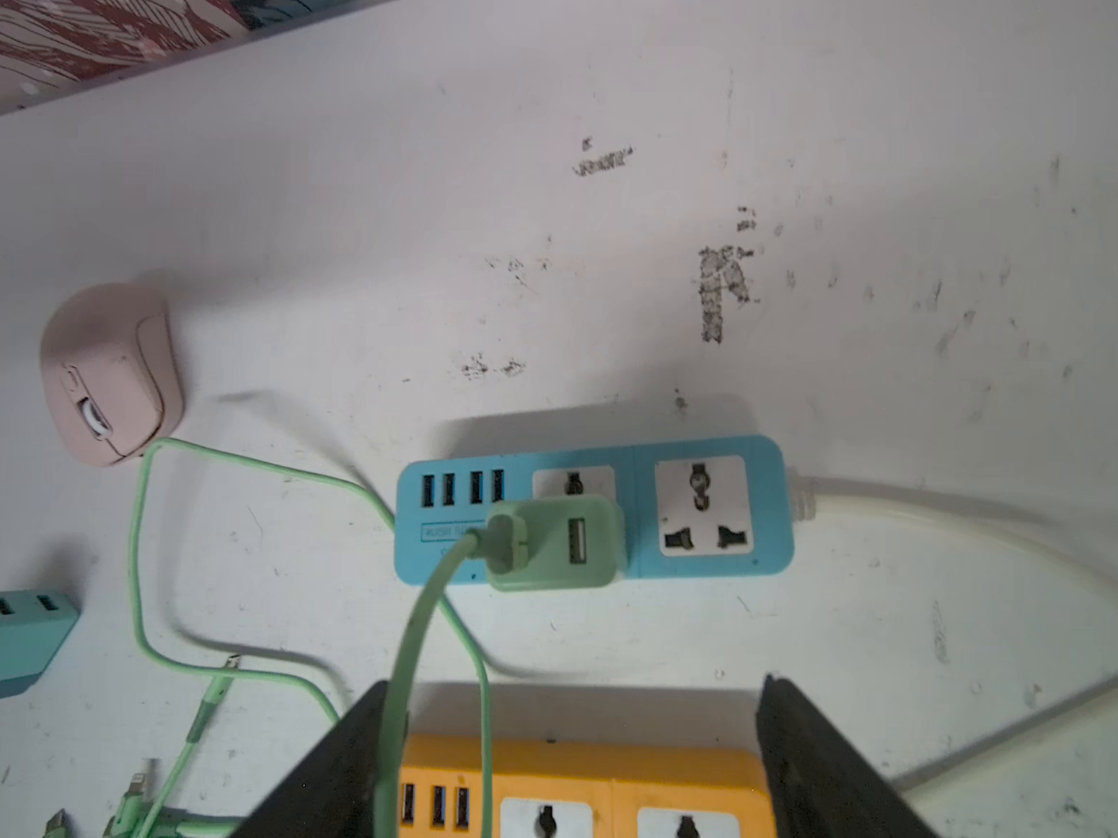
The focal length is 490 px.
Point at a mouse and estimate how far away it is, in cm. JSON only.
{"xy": [112, 383], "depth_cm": 25.6}
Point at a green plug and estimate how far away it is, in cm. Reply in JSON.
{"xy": [549, 542], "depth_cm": 14.4}
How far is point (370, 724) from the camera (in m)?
0.08
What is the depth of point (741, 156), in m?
0.24
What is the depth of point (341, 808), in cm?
7.2
